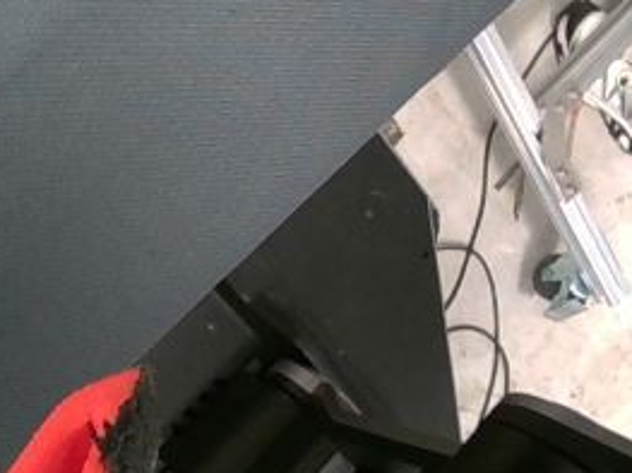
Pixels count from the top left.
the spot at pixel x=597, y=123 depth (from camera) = 1529 mm
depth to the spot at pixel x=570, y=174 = 1396 mm
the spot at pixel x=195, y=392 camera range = 897 mm
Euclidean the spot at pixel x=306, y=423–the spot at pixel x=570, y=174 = 738 mm
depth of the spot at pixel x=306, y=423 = 825 mm
